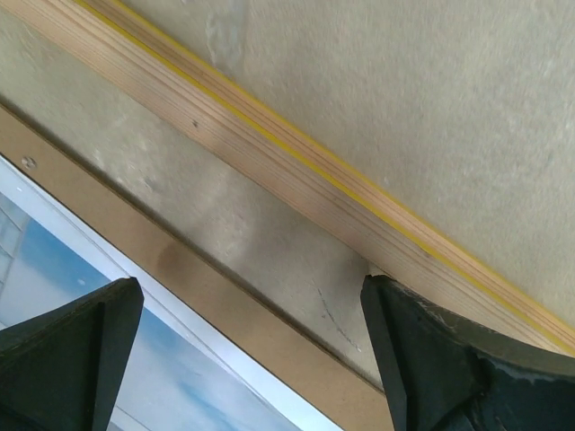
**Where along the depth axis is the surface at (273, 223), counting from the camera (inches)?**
~6.0 inches.

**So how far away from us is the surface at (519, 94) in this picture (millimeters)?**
~130 millimeters.

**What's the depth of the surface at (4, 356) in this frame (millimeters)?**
~71 millimeters.

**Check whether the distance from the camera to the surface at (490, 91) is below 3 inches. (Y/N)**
N.

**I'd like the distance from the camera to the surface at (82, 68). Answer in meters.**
~0.137 meters.

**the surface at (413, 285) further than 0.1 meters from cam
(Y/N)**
Y.

